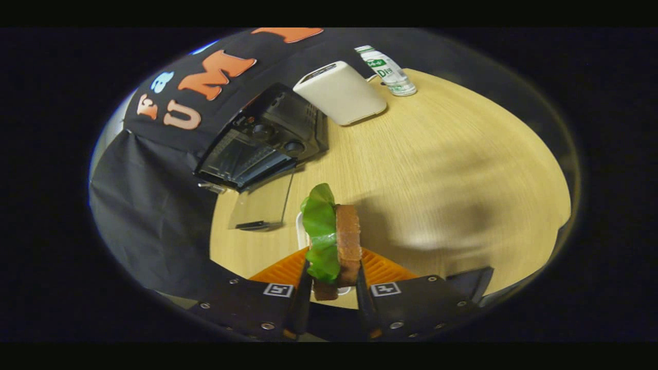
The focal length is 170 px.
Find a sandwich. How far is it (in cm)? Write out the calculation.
Pixel: (334, 239)
Endpoints: (310, 243), (359, 238)
Size in the image = √((359 - 310)² + (243 - 238)²) = 49 px
Physical size ≈ 3.4 cm
Depth = focal length × physical size / size in the image = 170 × 3.4 / 49 = 11.8 cm
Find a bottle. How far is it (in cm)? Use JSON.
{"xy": [398, 78], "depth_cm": 24.4}
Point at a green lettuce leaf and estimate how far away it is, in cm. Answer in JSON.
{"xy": [318, 258], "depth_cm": 10.3}
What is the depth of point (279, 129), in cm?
24.5
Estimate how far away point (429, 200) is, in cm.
17.6
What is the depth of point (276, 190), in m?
0.390
